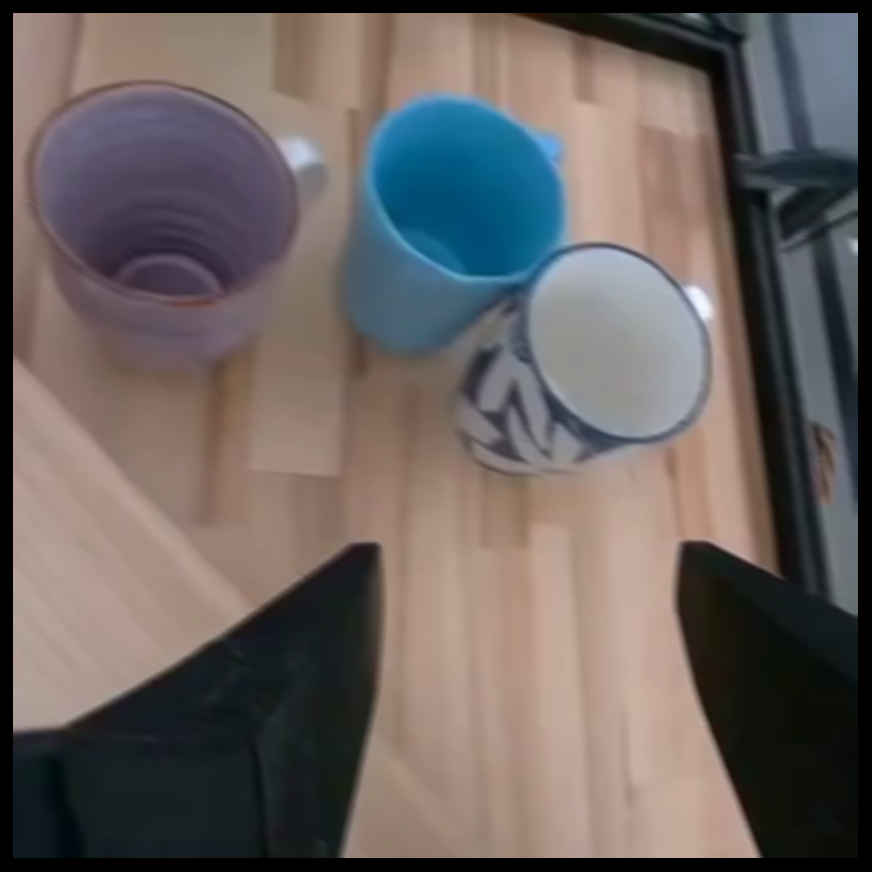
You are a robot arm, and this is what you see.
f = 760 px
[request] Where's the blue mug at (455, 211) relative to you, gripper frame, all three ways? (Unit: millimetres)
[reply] left 17 millimeters, up 29 millimeters, forward 293 millimeters
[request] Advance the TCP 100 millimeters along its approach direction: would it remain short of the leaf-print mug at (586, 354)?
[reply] yes
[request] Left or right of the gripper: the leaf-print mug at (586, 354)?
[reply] right
